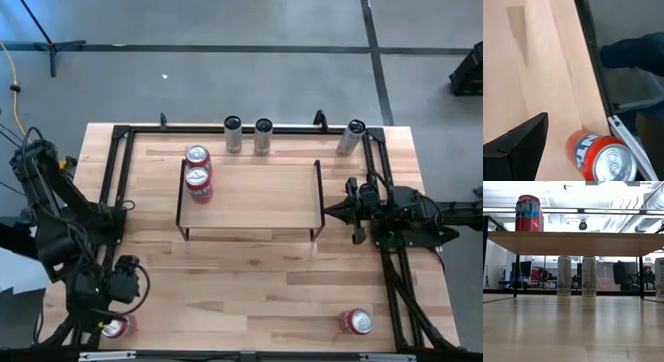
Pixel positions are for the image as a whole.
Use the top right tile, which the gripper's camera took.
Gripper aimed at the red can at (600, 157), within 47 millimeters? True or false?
False

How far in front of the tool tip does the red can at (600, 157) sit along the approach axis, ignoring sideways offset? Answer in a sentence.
Projected onto the approach axis, the distance from the fingertips to the red can at (600, 157) comes to 56 millimeters.

